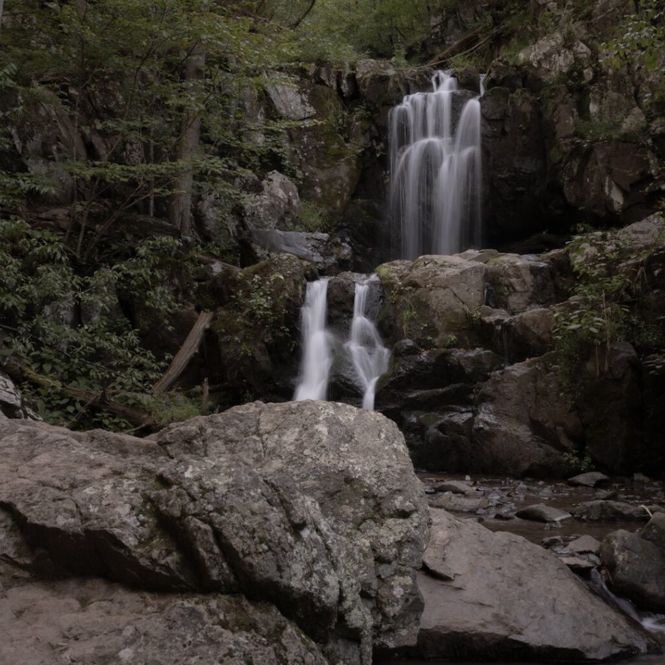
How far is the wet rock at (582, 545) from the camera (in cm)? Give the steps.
Opposite edges: (565, 546), (600, 546)
Real size ~ 30.5 cm
Size in pixels = 600 - 565 = 35 px
Focal length ~ 680 px
Depth = focal length * real size / size in pixels = 680 * 30.5 / 35 = 592.6 cm
